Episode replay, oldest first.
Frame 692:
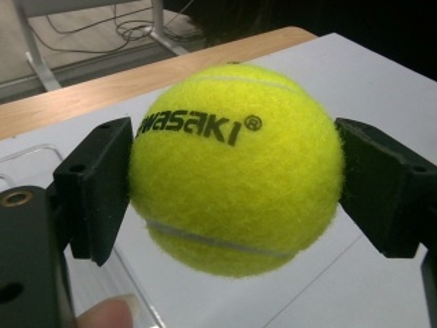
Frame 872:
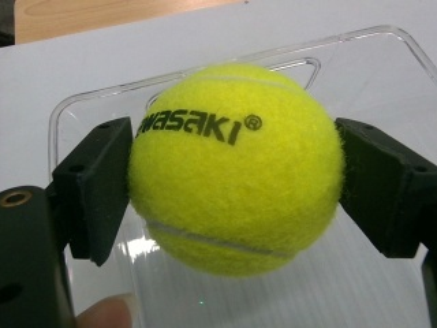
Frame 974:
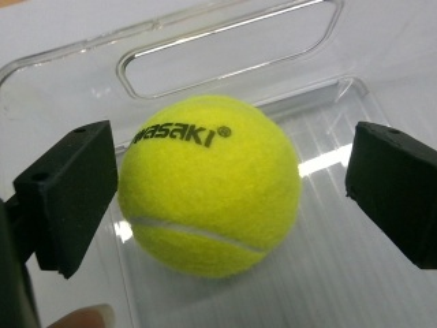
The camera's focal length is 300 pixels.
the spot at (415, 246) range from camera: 76 mm
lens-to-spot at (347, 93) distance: 157 mm
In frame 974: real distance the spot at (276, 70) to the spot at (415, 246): 115 mm
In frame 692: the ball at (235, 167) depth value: 66 mm
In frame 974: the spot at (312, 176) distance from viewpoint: 144 mm
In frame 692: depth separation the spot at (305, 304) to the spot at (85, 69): 1489 mm
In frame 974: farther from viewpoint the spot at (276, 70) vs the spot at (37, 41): the spot at (37, 41)
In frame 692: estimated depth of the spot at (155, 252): 238 mm
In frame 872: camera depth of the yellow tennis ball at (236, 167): 75 mm
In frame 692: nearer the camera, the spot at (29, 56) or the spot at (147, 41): the spot at (29, 56)
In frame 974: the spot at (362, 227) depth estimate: 136 mm
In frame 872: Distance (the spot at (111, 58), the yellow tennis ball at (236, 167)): 188 mm
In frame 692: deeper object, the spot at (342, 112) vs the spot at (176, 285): the spot at (342, 112)
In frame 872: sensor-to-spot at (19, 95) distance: 208 mm
